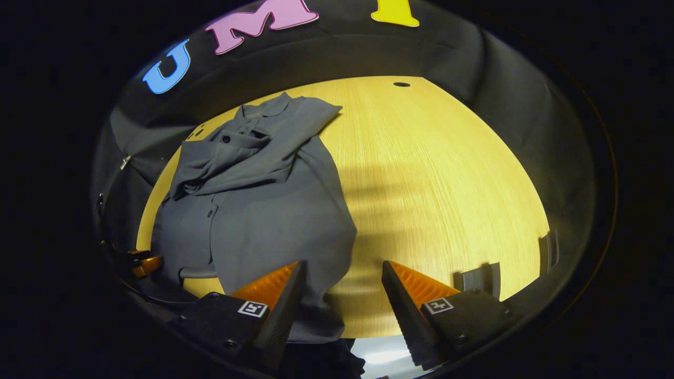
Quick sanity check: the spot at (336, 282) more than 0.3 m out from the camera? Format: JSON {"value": false}
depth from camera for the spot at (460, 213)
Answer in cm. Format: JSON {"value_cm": 15.6}
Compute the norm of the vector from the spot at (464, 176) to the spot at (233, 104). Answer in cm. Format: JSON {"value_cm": 85.4}
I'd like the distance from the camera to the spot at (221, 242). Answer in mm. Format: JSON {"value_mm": 176}
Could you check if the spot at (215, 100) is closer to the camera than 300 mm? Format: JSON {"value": false}
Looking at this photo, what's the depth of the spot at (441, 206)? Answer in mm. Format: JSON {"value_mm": 167}
